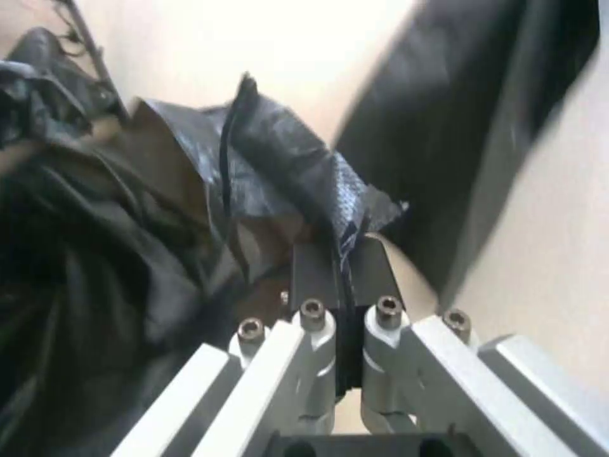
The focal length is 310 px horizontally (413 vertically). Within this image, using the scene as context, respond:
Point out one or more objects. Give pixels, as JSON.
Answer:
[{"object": "trash bag", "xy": [273, 171]}]

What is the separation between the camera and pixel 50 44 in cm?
67.2
